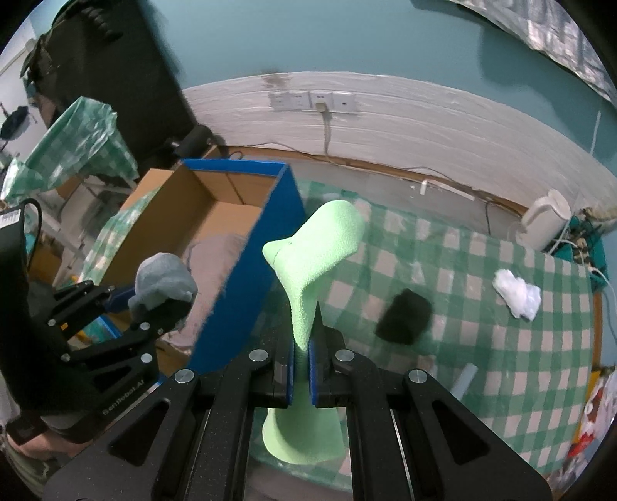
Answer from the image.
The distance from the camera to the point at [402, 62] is 487 mm.
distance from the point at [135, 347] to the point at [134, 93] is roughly 1092 mm
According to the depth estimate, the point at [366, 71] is 566 mm from the camera.
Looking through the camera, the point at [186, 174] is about 397 mm away.
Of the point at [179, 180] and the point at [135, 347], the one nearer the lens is the point at [135, 347].
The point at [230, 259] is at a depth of 345 mm.
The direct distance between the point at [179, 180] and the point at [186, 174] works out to 20 mm.
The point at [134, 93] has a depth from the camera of 665 mm.
